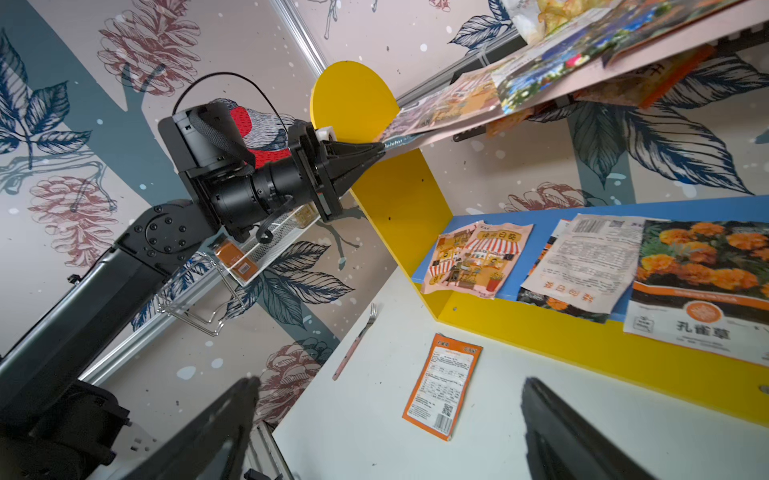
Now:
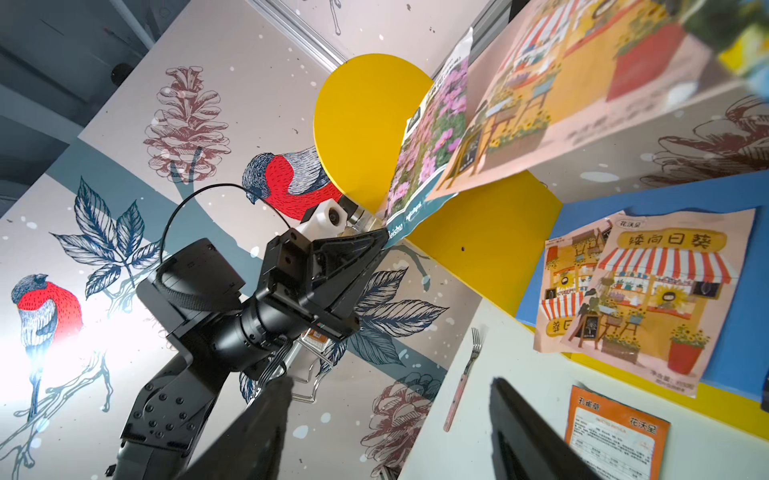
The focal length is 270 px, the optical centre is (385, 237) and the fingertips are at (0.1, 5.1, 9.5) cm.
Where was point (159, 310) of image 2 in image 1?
[173, 148]
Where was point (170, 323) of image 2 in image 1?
[182, 164]
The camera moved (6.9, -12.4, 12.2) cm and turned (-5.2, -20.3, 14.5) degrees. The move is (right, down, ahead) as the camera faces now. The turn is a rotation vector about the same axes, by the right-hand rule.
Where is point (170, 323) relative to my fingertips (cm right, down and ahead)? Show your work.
Same point in image 1: (182, 164)
Lens distortion: small, but non-square pixels can throw off triangulation
Estimated depth ≈ 24.8 cm
Right of the camera ≈ -19.8 cm
Down from the camera ≈ 7.4 cm
From the fingertips = (right, down, depth) − fingertips = (-19.8, 7.4, 24.8) − (0.1, 5.1, 9.5) = (-19.9, 2.3, 15.3) cm
Would the fingertips close on that exact spot? no
